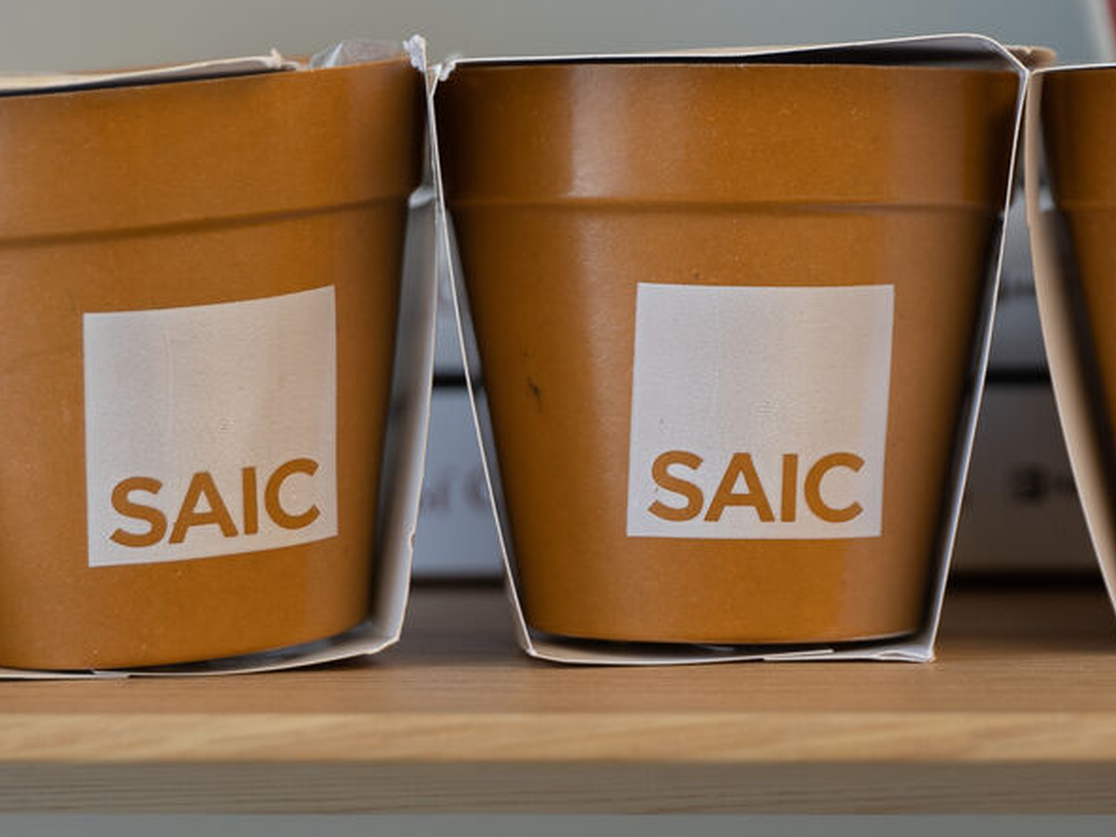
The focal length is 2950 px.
Teleop here, how wide is the terracotta plant pot @ x=724, y=332 so I can set the jaws in centimeters? -> 9.6 cm
Estimate how far from the lens the white label on pot @ x=212, y=426 is. (in centimeters) -> 47.7 cm
Tell me how far it is between the terracotta plant pot @ x=724, y=332 and the white label on pot @ x=212, y=426. (in centimeters) -> 8.5 cm
